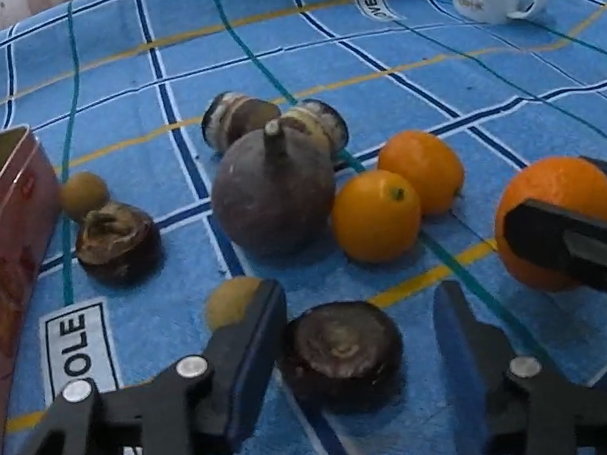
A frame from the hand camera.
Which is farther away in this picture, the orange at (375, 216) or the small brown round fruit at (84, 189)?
small brown round fruit

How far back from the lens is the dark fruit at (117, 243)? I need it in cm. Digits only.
13.9

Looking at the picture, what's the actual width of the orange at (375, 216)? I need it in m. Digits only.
0.032

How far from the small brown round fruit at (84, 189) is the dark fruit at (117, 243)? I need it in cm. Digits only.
4.8

